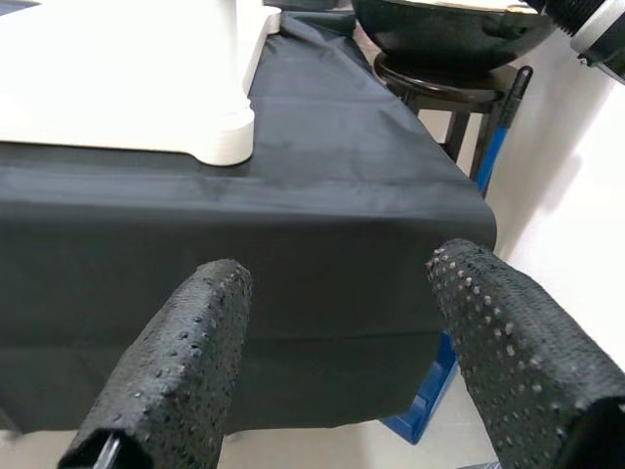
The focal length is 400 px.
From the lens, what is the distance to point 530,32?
53.3 centimetres

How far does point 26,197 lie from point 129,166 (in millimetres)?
77

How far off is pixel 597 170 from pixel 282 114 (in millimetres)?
535

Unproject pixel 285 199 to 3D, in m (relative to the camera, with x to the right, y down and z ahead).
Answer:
(-0.025, -0.028, 0.319)

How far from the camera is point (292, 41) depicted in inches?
27.48

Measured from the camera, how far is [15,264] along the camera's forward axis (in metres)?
0.31

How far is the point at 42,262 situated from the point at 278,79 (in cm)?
37.1

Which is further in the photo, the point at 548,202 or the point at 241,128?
the point at 548,202

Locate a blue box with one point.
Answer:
[419,402]

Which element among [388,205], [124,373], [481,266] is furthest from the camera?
[388,205]

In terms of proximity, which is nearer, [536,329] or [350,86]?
[536,329]

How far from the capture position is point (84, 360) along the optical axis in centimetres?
39.5

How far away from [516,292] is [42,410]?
57.0 centimetres

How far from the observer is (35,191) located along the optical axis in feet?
0.98

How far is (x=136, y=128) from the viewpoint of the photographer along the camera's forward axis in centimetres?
33.8

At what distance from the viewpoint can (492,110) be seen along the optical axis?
0.67 meters

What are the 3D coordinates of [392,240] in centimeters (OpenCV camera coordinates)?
(6.0, 0.4, 31.5)

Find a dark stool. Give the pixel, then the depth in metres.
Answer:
(449, 87), 0.616 metres

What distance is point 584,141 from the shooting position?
66.7cm
